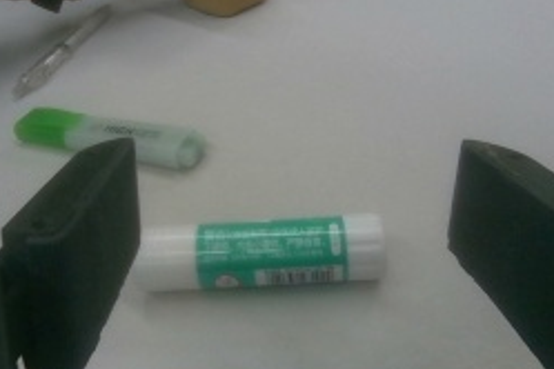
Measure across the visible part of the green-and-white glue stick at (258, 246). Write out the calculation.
Physical size ~ 2.4 cm
Edges: (257, 222), (261, 286)
Apparent size = sqrt((261 - 257)**2 + (286 - 222)**2) = 64 px
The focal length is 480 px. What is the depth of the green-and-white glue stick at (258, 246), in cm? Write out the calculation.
Distance from the camera = focal length * physical size / apparent size = 480 * 2.4 / 64 = 18.0 cm
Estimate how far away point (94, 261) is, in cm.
7.5
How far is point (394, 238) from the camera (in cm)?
21.0
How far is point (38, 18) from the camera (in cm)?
45.1
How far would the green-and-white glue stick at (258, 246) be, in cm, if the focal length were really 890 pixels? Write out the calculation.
Distance from the camera = focal length * physical size / apparent size = 890 * 2.4 / 64 = 33.4 cm
